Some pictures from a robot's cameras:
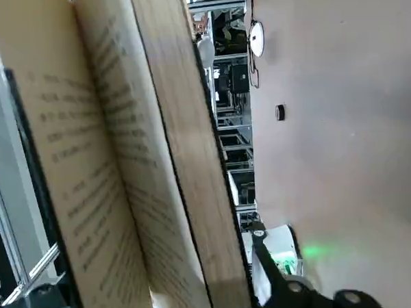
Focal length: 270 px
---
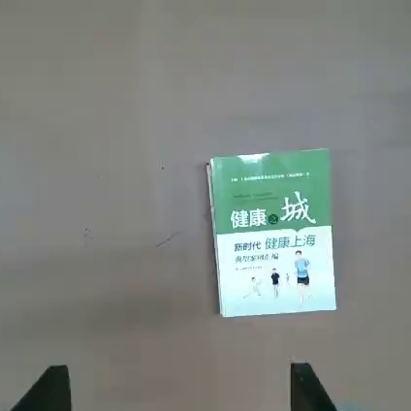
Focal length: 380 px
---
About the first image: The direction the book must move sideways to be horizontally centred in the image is right.
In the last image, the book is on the right.
